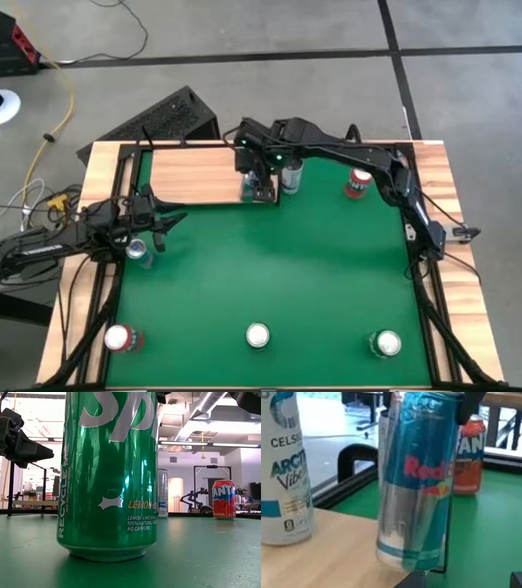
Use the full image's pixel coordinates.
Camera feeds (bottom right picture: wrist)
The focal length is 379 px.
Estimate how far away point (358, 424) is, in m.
4.56
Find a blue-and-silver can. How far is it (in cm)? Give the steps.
Location: (415, 473)
Edge pixels: (379, 474), (453, 483)
Size in pixels = √((453 − 379)² + (483 − 474)²) = 75 px
Actual size ≈ 5.7 cm
Depth = focal length × actual size ÷ size in pixels = 379 × 5.7 ÷ 75 = 28.8 cm
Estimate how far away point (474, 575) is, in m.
0.43
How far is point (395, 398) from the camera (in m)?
0.27
